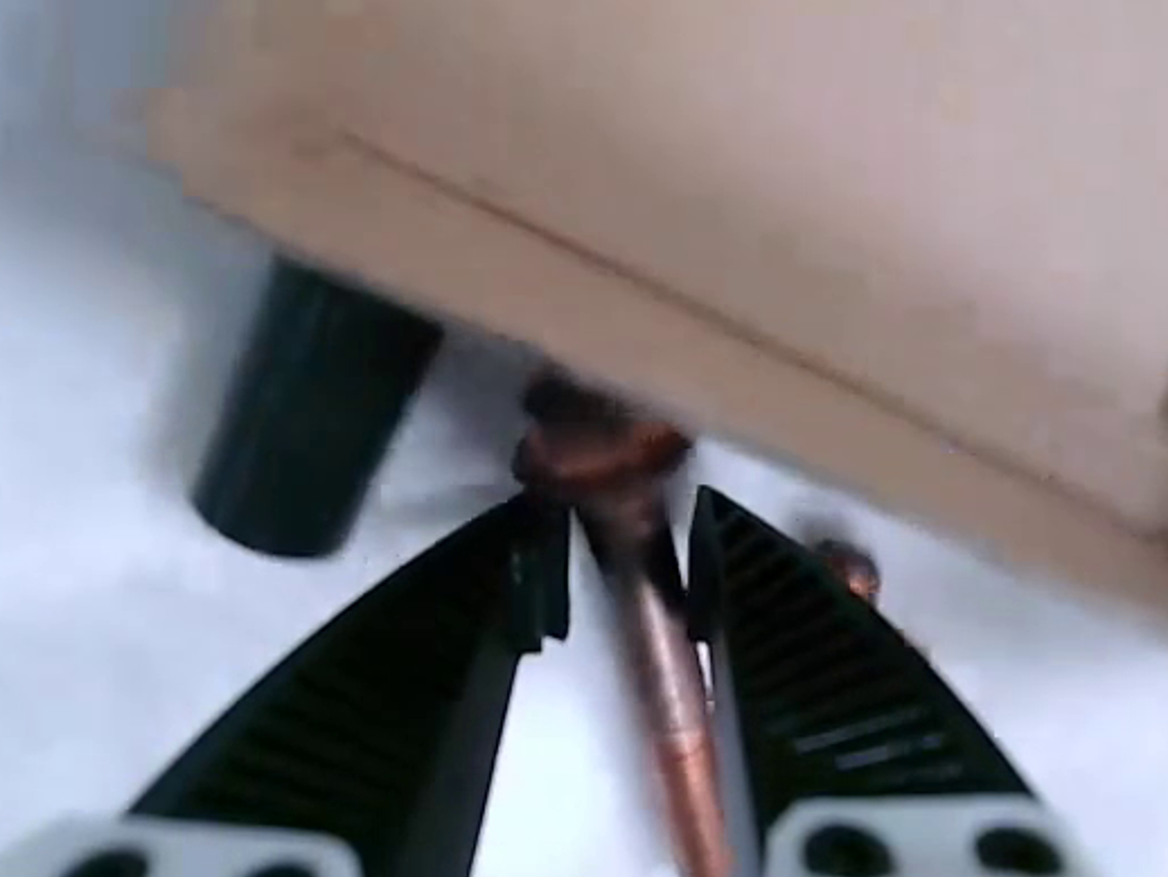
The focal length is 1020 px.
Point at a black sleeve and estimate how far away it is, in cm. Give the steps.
Location: (312, 411)
Opposite edges: (224, 384), (384, 453)
Size in pixels = √((384 − 224)² + (453 − 384)²) = 174 px
Actual size ≈ 1.7 cm
Distance from the camera = focal length × actual size ÷ size in pixels = 1020 × 1.7 ÷ 174 = 10.0 cm
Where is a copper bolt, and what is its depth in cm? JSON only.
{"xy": [659, 672], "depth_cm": 12.2}
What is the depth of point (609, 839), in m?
0.135
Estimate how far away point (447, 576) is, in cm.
11.0
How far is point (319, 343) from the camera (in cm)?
9.5
